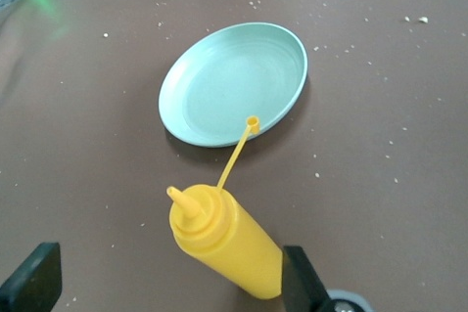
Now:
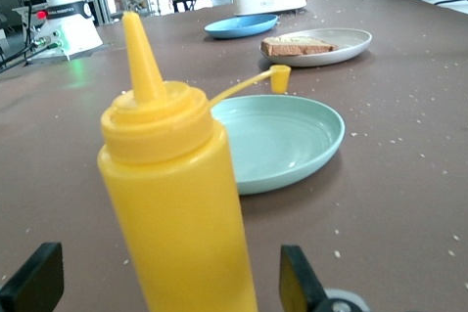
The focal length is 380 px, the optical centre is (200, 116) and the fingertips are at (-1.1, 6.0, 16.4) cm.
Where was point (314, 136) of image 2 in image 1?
[286, 61]
